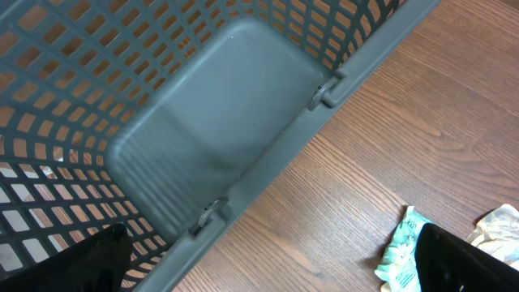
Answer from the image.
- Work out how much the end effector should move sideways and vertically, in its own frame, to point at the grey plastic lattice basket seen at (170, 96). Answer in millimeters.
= 155 left and 48 down
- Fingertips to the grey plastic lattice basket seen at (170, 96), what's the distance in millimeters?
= 404
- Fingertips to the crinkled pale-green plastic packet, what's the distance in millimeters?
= 332
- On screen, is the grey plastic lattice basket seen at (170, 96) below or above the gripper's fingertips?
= above
